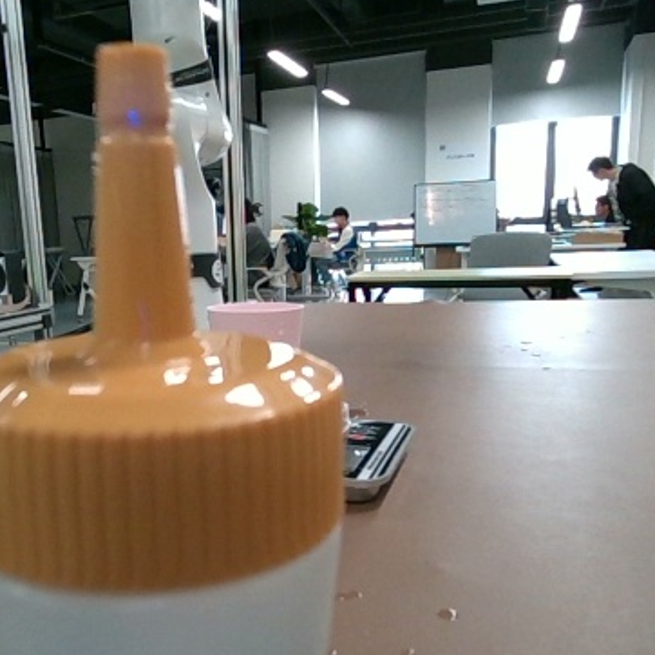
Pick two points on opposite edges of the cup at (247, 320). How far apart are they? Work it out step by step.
Actual span ≈ 7.1 cm
Endpoints: (208, 318), (301, 325)
Apparent span = √((301 − 208)² + (325 − 318)²) = 93 px
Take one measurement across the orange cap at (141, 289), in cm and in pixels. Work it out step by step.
Actual span ≈ 6.4 cm
Endpoints: (141, 46), (141, 590)
Apparent span = 590 − 46 = 544 px
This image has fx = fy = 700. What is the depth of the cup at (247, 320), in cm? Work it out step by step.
Depth = focal length × actual span / apparent span = 700 × 7.1 / 93 = 53.4 cm
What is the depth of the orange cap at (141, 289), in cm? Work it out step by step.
Depth = focal length × actual span / apparent span = 700 × 6.4 / 544 = 8.2 cm
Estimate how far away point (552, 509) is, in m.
0.44
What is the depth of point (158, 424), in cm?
7.7
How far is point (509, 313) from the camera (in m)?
1.42
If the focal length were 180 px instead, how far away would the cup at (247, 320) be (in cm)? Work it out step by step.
Depth = focal length × actual span / apparent span = 180 × 7.1 / 93 = 13.7 cm
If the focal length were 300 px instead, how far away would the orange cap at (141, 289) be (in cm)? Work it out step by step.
Depth = focal length × actual span / apparent span = 300 × 6.4 / 544 = 3.5 cm
